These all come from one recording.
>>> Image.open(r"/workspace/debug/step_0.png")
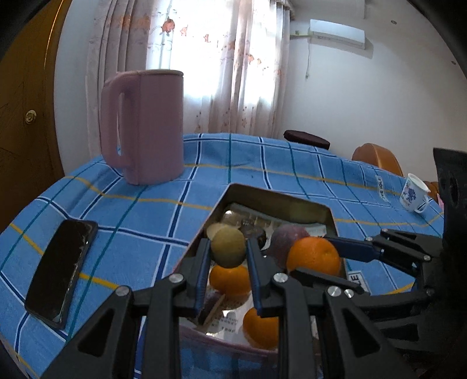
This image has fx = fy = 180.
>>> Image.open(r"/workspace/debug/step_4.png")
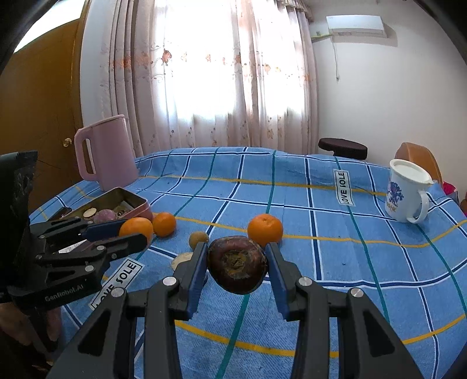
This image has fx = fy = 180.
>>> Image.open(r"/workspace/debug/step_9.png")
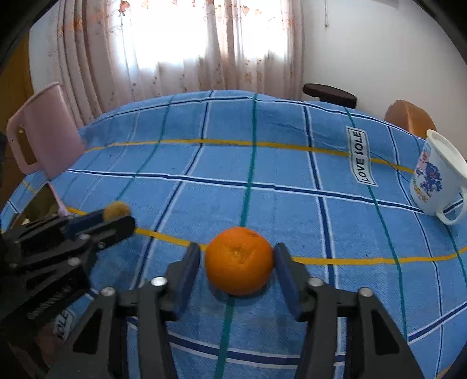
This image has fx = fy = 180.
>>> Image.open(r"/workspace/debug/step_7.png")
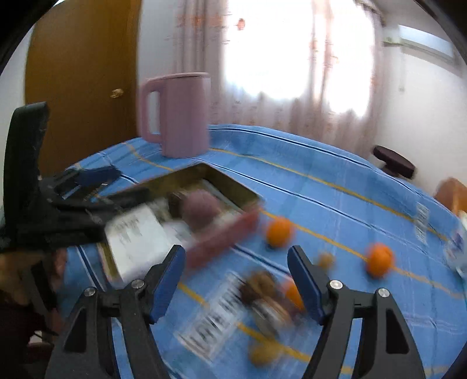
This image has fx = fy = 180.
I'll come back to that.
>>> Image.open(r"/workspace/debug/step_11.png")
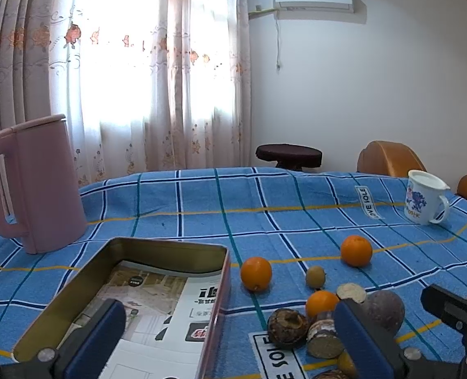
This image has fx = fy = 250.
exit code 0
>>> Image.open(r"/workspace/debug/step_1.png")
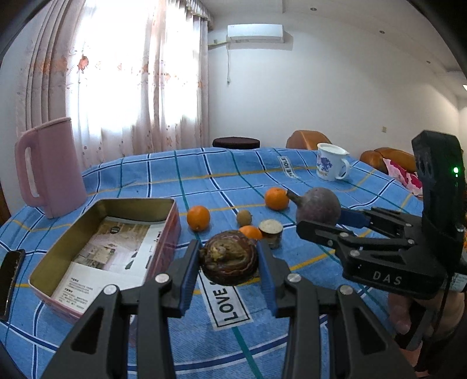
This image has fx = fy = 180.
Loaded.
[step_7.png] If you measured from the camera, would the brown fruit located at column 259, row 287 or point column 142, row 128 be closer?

The brown fruit located at column 259, row 287 is closer to the camera.

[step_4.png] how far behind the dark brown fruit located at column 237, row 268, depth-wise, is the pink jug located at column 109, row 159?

The gap is 310 millimeters.

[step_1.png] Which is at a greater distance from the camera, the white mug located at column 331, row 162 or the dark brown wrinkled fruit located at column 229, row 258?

the white mug

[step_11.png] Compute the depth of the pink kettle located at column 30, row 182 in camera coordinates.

293 millimeters.

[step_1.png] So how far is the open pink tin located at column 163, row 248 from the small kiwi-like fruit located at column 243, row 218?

I get 133 millimeters.

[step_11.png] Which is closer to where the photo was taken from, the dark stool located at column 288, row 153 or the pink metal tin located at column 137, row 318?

The pink metal tin is the nearer one.

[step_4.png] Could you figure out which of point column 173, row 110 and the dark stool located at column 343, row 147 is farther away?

I'd go with the dark stool located at column 343, row 147.

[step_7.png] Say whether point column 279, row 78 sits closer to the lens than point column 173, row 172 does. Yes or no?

no

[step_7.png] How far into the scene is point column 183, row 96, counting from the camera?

It's about 350 millimeters away.

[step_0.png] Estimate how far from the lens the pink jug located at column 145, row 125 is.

Depth: 263 millimeters.

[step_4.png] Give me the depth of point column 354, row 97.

I'd estimate 1635 millimeters.

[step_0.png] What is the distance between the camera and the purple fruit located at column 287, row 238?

168 millimeters.

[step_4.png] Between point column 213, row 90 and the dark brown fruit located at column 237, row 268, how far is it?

The distance is about 1397 millimeters.

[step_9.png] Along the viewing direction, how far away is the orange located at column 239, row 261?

Estimated at 99 millimeters.

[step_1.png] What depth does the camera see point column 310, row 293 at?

The depth is 65 millimeters.

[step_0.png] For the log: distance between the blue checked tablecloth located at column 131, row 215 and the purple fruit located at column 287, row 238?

Approximately 210 millimeters.

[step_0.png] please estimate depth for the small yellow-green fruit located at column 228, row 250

Somewhere near 107 millimeters.

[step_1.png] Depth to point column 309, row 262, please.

202 millimeters or so.

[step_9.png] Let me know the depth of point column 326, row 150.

Estimated at 218 millimeters.

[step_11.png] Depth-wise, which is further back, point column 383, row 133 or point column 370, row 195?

It would be point column 383, row 133.

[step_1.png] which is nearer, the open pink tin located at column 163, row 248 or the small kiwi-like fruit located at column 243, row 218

Going with the open pink tin.

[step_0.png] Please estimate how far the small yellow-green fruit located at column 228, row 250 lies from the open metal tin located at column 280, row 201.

Just about 159 millimeters.

